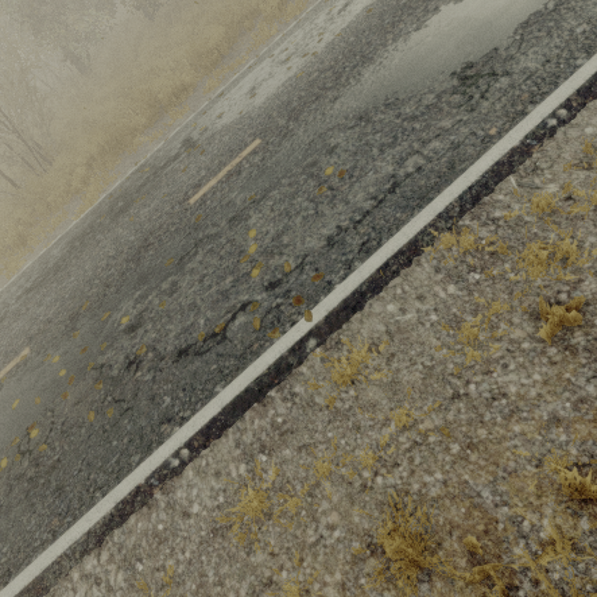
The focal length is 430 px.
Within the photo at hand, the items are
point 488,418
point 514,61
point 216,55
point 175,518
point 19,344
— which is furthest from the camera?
point 216,55

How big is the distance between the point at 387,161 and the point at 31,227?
34.4 feet

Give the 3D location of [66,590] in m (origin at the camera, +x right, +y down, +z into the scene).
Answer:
(-2.23, 2.81, 3.89)

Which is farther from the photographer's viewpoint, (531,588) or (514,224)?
(514,224)

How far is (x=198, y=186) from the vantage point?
23.4ft

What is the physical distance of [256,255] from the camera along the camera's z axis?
17.3 feet

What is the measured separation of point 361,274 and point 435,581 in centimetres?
265

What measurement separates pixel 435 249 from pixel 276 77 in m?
5.72

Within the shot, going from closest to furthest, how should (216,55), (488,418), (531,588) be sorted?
(531,588) → (488,418) → (216,55)

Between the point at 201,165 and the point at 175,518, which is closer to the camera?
the point at 175,518

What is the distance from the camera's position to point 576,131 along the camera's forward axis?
4307mm

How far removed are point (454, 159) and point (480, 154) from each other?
24 cm

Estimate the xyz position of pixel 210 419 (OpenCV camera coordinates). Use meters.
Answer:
(-0.88, 1.21, 4.18)

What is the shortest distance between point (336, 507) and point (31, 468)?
3921 millimetres

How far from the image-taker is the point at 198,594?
3.32 meters

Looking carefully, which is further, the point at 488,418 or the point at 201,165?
the point at 201,165

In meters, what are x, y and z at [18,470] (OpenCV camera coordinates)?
(-3.45, 2.12, 5.03)

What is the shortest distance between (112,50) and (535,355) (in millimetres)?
22566

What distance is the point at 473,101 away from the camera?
16.6ft

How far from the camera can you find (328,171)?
5559mm

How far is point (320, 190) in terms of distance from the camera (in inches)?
213

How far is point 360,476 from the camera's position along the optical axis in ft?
10.8

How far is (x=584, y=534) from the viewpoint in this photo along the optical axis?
2497 millimetres
